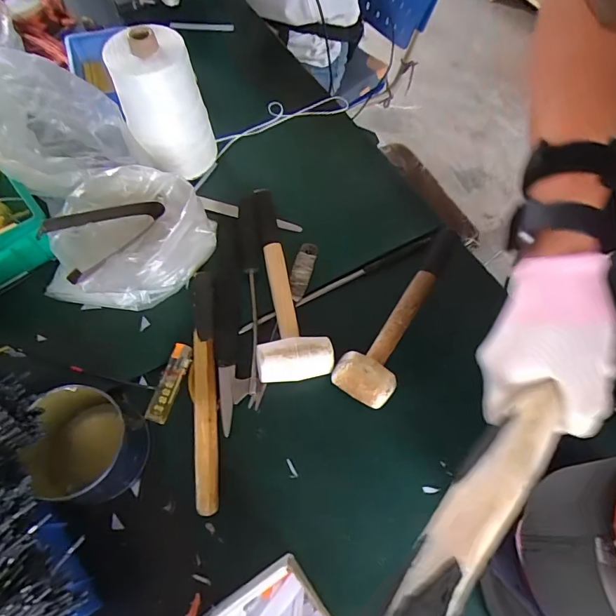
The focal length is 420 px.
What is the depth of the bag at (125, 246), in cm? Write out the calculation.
Opposite edges: (47, 237), (217, 238)
Physical size ≈ 19.5 cm
Size in pixels = sqrt((217 - 47)^2 + (238 - 237)^2) = 170 px
Depth = focal length * physical size / size in pixels = 420 * 19.5 / 170 = 48.2 cm
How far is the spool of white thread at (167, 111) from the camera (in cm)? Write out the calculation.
Opposite edges: (134, 26), (192, 180)
Physical size ≈ 20.1 cm
Size in pixels = sqrt((192 - 134)^2 + (180 - 26)^2) = 165 px
Depth = focal length * physical size / size in pixels = 420 * 20.1 / 165 = 51.2 cm
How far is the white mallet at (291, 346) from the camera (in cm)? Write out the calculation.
Opposite edges: (278, 242), (278, 382)
Physical size ≈ 16.1 cm
Size in pixels = 382 - 242 = 140 px
Depth = focal length * physical size / size in pixels = 420 * 16.1 / 140 = 48.3 cm
